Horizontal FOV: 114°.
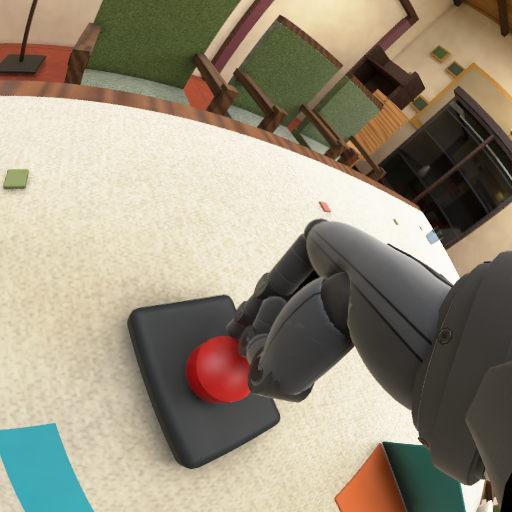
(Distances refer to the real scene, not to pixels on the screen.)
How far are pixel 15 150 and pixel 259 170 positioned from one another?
1.158 ft

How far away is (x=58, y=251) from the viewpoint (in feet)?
0.535

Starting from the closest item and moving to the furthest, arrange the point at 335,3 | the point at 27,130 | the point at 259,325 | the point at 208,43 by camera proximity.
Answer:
the point at 259,325 → the point at 27,130 → the point at 208,43 → the point at 335,3

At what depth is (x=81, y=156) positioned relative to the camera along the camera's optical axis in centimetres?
21.8

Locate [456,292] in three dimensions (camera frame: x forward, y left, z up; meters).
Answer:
(0.052, -0.051, -0.009)

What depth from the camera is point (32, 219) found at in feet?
0.517

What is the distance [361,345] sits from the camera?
6.7 cm

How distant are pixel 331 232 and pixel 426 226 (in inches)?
62.89

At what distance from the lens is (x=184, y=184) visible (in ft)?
0.946

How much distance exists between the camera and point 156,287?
0.203 m

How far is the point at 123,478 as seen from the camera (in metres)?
0.108

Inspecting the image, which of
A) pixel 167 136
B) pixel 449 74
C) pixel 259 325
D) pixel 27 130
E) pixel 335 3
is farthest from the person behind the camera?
pixel 449 74

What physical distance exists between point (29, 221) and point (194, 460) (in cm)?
22.0

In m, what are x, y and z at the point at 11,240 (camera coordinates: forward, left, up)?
(0.138, 0.193, 0.012)

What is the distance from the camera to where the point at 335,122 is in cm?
162.9

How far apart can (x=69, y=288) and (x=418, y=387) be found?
0.209 meters

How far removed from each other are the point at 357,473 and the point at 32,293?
1.168 feet

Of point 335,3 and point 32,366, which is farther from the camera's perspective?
point 335,3

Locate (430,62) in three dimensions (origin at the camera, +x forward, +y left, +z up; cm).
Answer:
(258.0, -275.1, 305.0)

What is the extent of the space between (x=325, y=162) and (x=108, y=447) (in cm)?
75.4

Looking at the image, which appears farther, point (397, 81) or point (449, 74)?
point (449, 74)

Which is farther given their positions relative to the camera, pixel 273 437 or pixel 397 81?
pixel 397 81

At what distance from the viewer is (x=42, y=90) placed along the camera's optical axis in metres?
0.228
